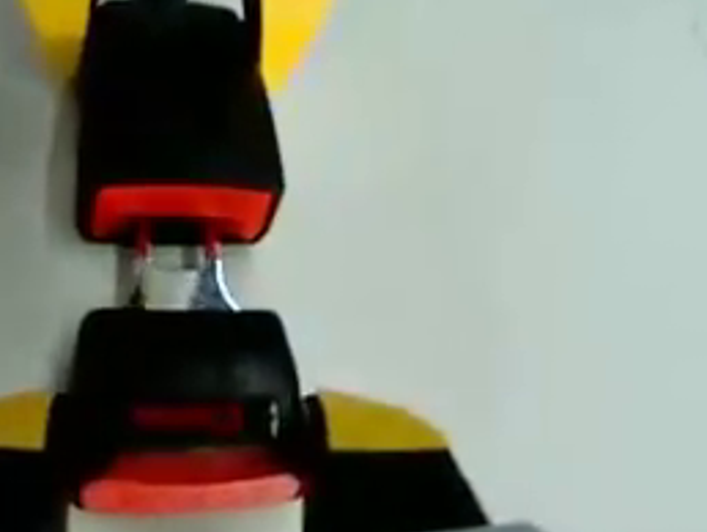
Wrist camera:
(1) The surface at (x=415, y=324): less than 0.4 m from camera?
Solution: Yes
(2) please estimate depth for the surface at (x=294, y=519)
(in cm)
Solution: 14.2 cm
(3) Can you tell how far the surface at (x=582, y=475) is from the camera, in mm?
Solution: 182 mm
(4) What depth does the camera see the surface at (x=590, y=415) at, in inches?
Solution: 7.6 in
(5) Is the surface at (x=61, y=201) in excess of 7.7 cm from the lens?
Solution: Yes
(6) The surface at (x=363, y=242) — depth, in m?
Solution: 0.179 m
